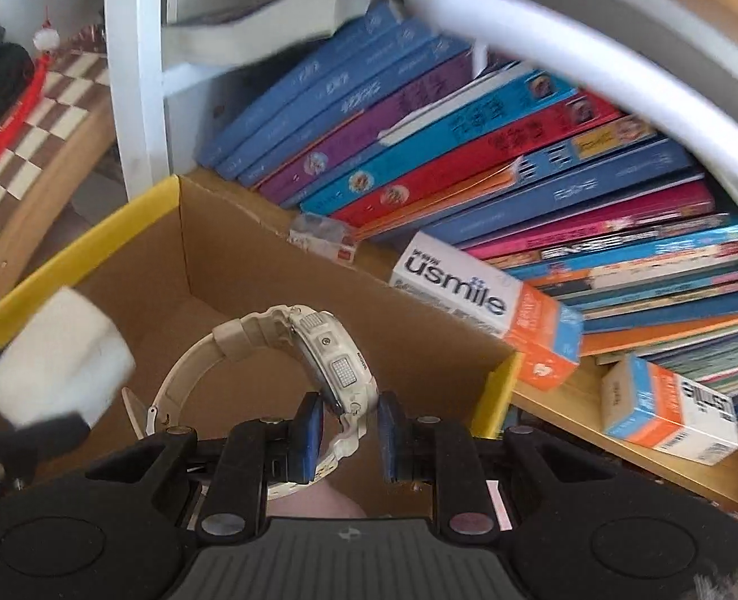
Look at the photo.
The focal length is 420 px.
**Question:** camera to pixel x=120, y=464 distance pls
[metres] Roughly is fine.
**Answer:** 0.07 m.

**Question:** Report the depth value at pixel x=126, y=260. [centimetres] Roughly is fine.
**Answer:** 24 cm.

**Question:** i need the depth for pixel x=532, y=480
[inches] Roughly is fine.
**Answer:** 3 in.

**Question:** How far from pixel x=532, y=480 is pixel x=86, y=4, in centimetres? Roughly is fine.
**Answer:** 78 cm.

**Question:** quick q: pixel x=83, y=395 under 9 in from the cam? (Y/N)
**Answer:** Y.

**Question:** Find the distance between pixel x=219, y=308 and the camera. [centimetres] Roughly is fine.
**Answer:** 32 cm.

